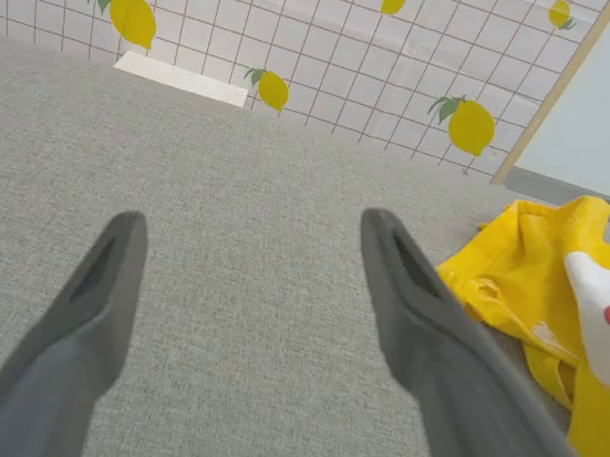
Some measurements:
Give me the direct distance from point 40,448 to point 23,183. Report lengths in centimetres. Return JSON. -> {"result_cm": 21.9}
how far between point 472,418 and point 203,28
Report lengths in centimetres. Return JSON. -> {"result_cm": 85.5}
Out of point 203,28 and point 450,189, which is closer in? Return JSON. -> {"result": "point 450,189"}
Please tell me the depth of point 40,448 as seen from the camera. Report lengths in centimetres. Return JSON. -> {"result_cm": 6.4}
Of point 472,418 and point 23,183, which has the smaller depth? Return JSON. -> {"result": "point 472,418"}
